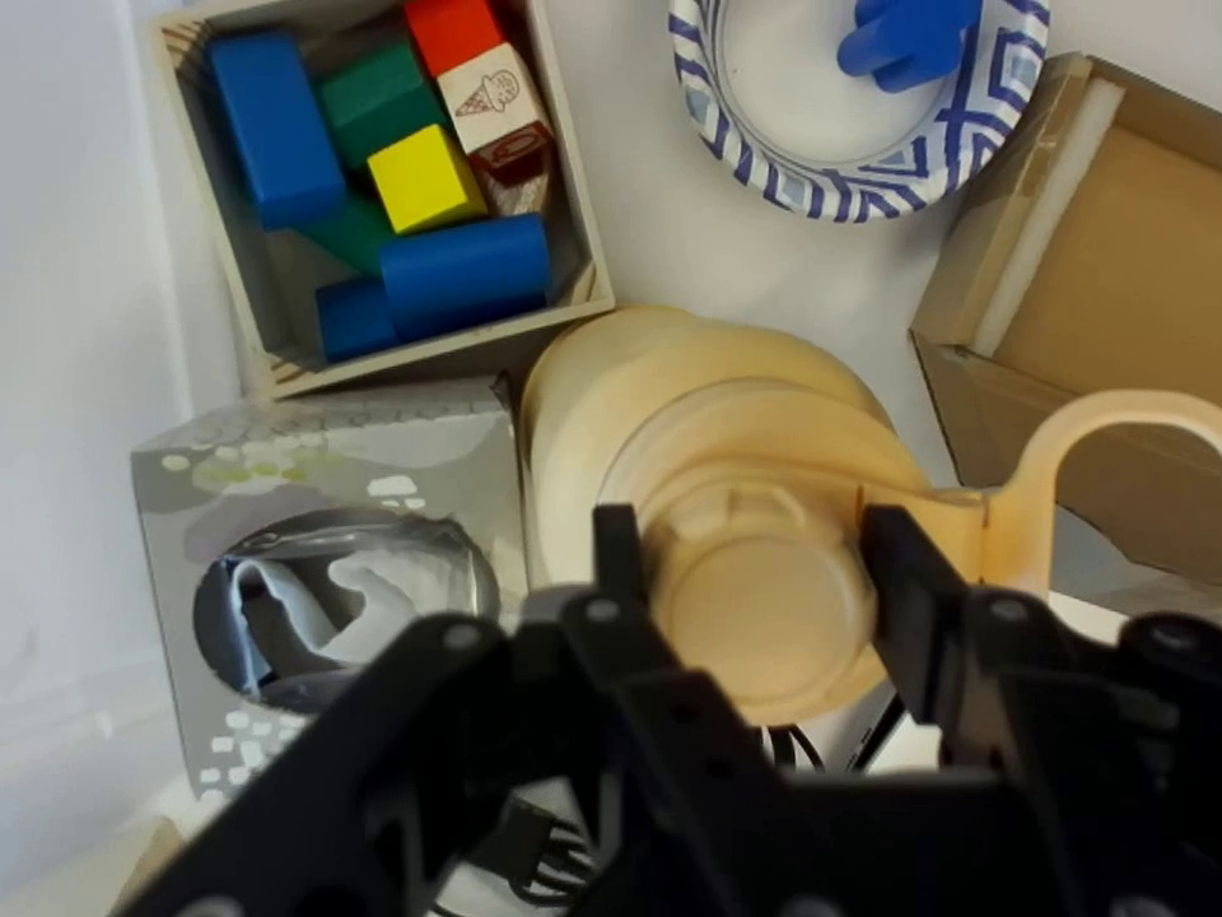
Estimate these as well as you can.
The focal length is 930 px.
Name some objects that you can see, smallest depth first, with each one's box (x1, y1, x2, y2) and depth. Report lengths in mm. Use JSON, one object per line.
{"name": "tissue box", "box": [131, 378, 527, 799], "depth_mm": 278}
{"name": "blue block", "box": [207, 32, 345, 229], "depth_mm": 331}
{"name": "green block", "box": [317, 38, 444, 169], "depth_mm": 337}
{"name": "ice cream wooden block", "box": [438, 43, 552, 172], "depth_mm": 337}
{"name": "yellow block", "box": [368, 125, 488, 234], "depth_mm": 345}
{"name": "blue plastic object", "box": [379, 214, 550, 343], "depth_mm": 346}
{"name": "green block", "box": [299, 191, 395, 276], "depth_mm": 365}
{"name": "blue plastic object", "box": [316, 278, 402, 363], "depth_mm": 376}
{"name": "patterned paper plate", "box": [668, 0, 1050, 223], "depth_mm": 385}
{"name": "open cardboard box", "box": [149, 0, 614, 397], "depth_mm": 387}

